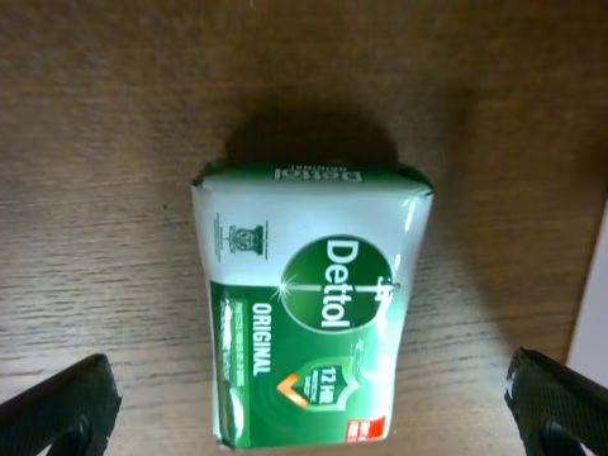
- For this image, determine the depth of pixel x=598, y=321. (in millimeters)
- 133 millimeters
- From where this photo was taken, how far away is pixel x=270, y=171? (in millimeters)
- 99 millimeters
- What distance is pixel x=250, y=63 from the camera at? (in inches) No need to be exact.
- 4 inches
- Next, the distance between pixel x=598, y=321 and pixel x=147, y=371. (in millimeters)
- 157 millimeters
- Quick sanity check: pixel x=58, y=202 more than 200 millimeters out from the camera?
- no
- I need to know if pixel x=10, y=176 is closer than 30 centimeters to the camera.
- yes
